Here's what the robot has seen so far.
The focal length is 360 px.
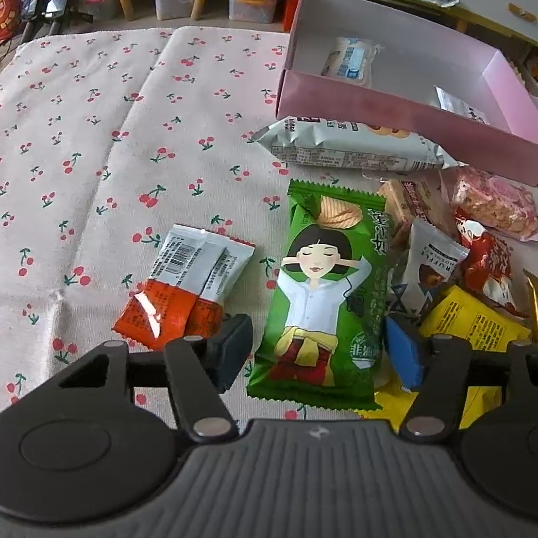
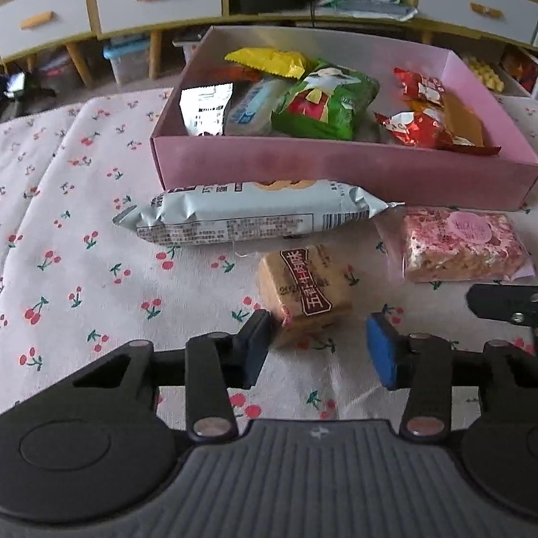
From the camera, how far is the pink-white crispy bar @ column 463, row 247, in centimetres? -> I'd say 17.7 centimetres.
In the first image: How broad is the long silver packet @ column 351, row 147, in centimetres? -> roughly 3.0 centimetres
